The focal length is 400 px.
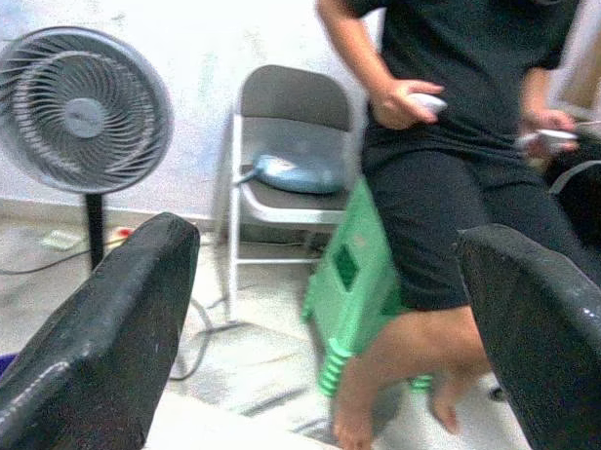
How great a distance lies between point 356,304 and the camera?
945 mm

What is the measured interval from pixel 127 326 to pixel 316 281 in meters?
1.121

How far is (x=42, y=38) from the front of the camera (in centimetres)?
60.0

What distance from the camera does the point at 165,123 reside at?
2.270ft

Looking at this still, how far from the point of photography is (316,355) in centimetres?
116.7

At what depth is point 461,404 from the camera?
113.4cm

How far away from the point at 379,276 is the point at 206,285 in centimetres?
66.6

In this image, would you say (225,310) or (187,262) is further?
(225,310)

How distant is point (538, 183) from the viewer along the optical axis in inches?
31.07

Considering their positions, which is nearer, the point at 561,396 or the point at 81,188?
the point at 561,396

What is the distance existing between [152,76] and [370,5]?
444 millimetres

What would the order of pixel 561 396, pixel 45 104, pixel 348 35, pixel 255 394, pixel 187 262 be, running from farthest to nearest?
pixel 255 394, pixel 348 35, pixel 45 104, pixel 187 262, pixel 561 396

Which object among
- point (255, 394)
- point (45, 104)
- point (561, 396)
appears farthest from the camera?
point (255, 394)

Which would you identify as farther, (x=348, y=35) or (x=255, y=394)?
(x=255, y=394)

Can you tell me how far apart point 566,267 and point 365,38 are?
826 mm

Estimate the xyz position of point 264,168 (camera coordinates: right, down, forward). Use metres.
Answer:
(-0.111, -0.174, 1.213)

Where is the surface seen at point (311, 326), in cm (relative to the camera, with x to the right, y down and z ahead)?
(3.4, 32.7, 126.5)

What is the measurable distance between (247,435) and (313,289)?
1.396ft

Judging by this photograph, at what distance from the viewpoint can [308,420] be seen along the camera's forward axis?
979mm

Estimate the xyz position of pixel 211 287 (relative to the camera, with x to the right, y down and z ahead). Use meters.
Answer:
(-0.303, 0.214, 1.333)

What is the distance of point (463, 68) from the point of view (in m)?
0.731

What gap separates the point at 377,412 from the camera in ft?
3.426

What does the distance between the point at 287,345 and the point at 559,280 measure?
1.164 m
